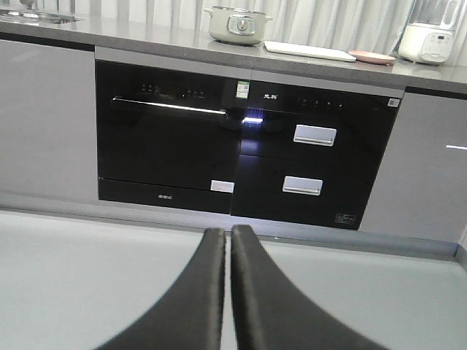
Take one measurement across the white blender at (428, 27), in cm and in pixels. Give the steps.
Physical size ≈ 21.3 cm
Endpoints: (408, 22), (453, 35)
Size in the image = sqrt((453 - 408)^2 + (35 - 22)^2) = 47 px
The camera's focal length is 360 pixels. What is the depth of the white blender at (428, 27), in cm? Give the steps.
Distance from the camera = focal length * physical size / size in the image = 360 * 21.3 / 47 = 163.1 cm
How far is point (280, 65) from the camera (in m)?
1.340
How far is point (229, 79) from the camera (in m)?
1.378
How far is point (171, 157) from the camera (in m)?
1.510
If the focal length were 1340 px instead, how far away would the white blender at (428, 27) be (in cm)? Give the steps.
Distance from the camera = focal length * physical size / size in the image = 1340 * 21.3 / 47 = 607.3 cm
